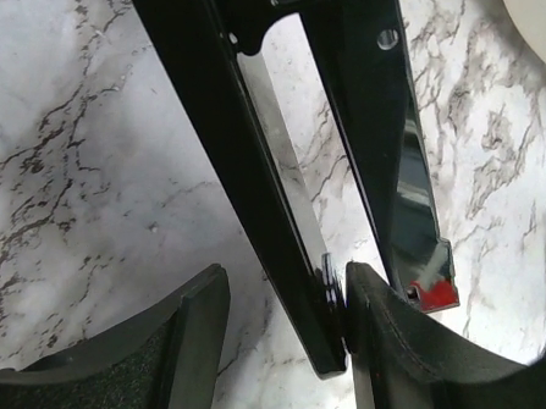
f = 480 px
From the fingertips, the distance to the marble located at column 71, row 202 comes to 64 mm.
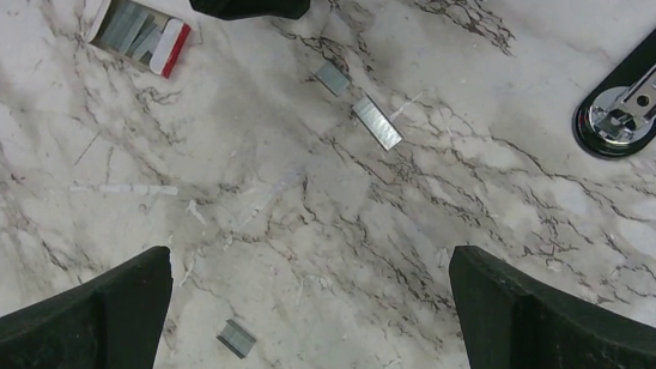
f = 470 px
From the fingertips, the distance to the marble located at column 478, row 19 comes to 183 mm.
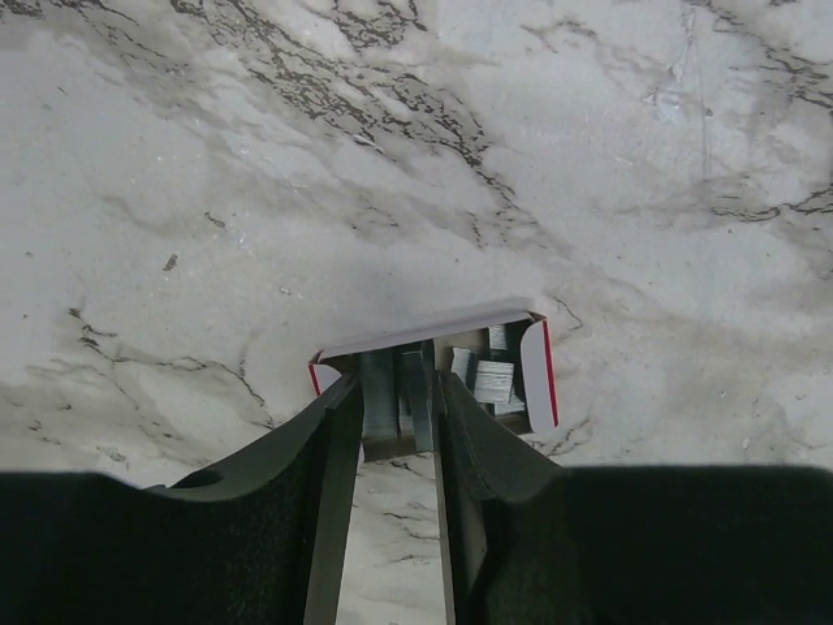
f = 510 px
From the fingertips, the distance to the marble comes to 71 mm.
